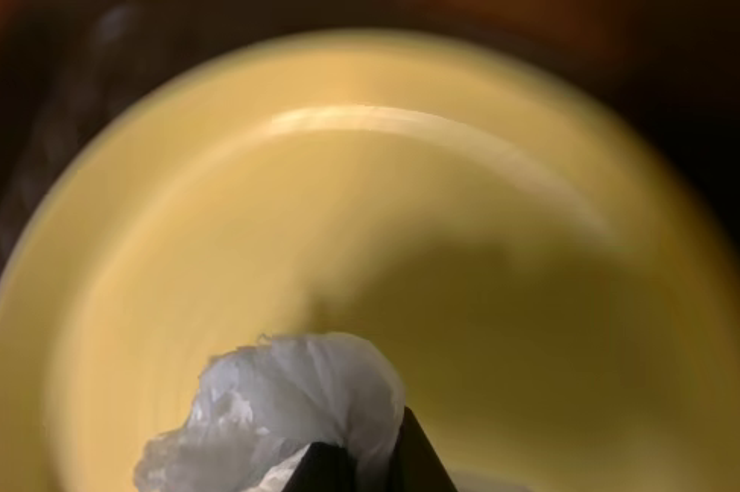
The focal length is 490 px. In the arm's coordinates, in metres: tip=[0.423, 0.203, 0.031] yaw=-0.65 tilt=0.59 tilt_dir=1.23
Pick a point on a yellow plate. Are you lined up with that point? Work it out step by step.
Yellow plate: at (366, 184)
Spot straight below the gripper: (388, 424)
Error right in the image ≈ -0.004 m
Error up in the image ≈ 0.060 m
Image right, in the arm's axes = (cos(yaw), sin(yaw)) = (cos(-0.65), sin(-0.65)) = (0.796, -0.605)
Image up, in the arm's axes = (-sin(yaw), cos(yaw)) = (0.605, 0.796)
Move = error right · image right + error up · image up = -0.004 · (0.796, -0.605) + 0.060 · (0.605, 0.796) = (0.033, 0.050) m
Goal = tip + move = (0.423, 0.203) + (0.033, 0.050) = (0.456, 0.253) m
Length of the move = √(0.033² + 0.050²) = 0.060 m
Lined up (within 0.02 m)? 0.060 ≥ 0.02, so no
